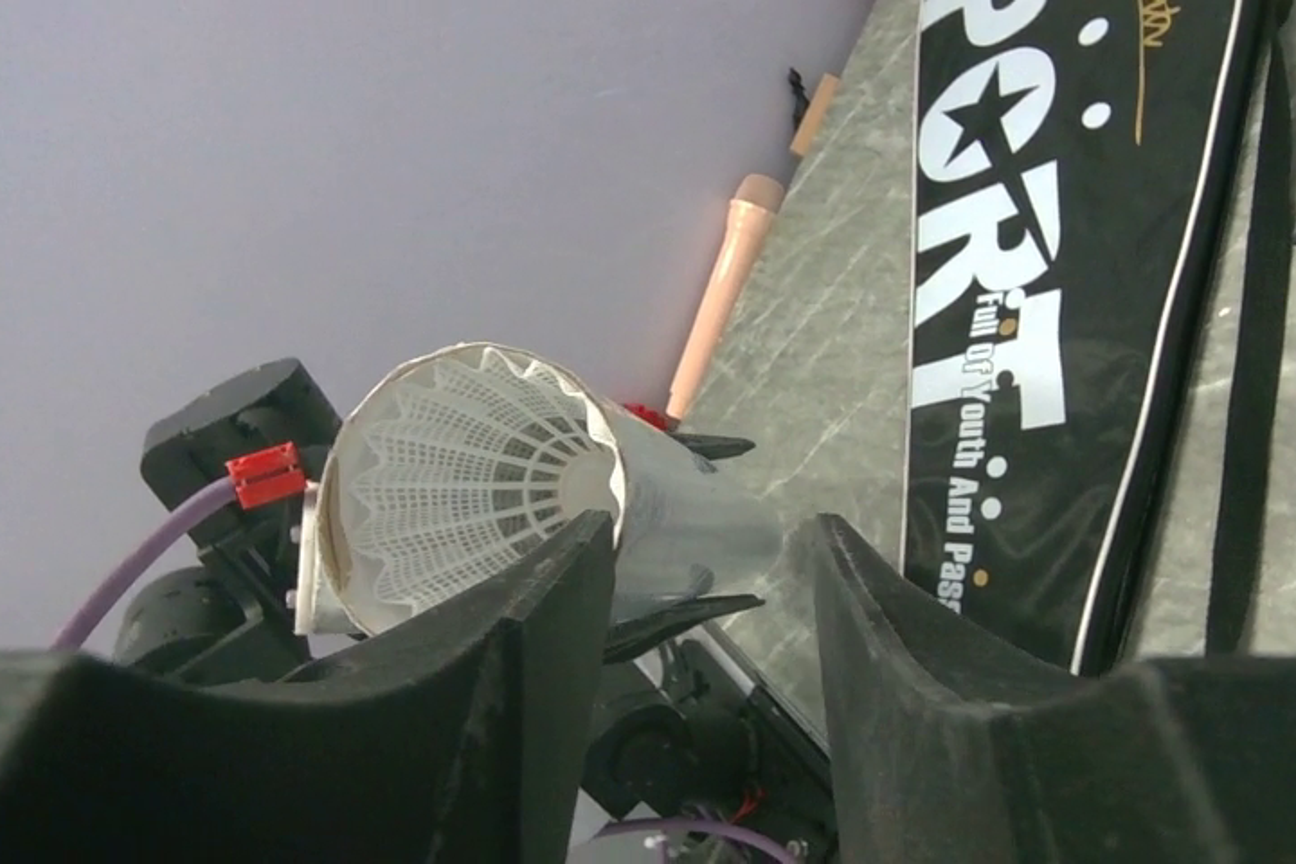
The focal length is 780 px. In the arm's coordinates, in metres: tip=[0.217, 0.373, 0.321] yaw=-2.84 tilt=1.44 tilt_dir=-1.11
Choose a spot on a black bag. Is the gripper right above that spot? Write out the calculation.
Black bag: at (1082, 94)
Where the gripper would land: (1280, 700)
Error right in the image ≈ 0.004 m
Error up in the image ≈ 0.352 m
Image right, in the arm's axes = (cos(yaw), sin(yaw)) = (cos(-2.84), sin(-2.84)) = (-0.955, -0.297)
Image up, in the arm's axes = (-sin(yaw), cos(yaw)) = (0.297, -0.955)
Move = error right · image right + error up · image up = 0.004 · (-0.955, -0.297) + 0.352 · (0.297, -0.955) = (0.101, -0.337) m
New position = tip + move = (0.217, 0.373) + (0.101, -0.337) = (0.318, 0.036) m
Length of the move = √(0.101² + (-0.337)²) = 0.352 m
Lined up (within 0.02 m)? 0.352 ≥ 0.02, so no
